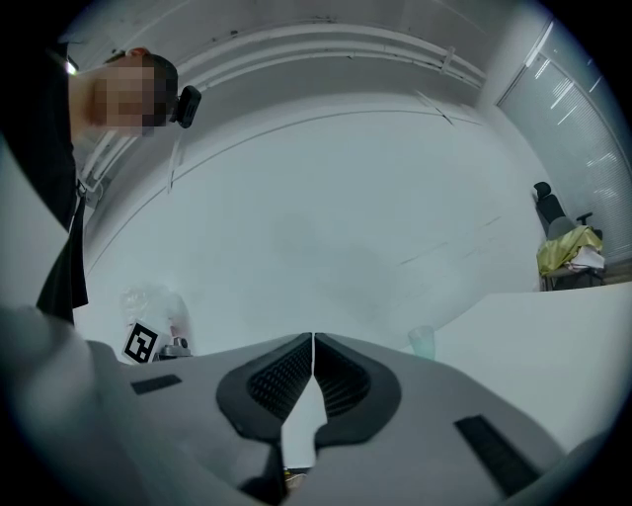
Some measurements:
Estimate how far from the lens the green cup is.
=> 33.9 centimeters.
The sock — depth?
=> Not found.
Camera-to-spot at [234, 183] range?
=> 75.7 centimeters.
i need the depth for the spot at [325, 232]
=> 65.8 centimeters.
